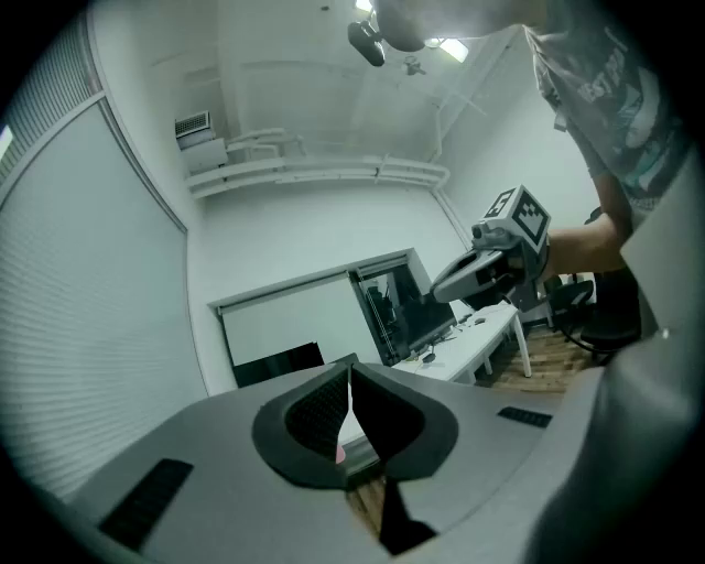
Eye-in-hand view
Input: how far is it the point at (351, 323) to the point at (453, 346)
[meters] Tell me briefly.
Output: Around 0.91 m, point to point.
Input: From the camera's point of view, which is nearer: the point at (332, 210) or the point at (232, 383)? Tell me briefly.
Output: the point at (232, 383)
Input: Tell me the distance from the viewpoint to the point at (453, 346). [meters] Tell me briefly.
Output: Approximately 1.14 m.
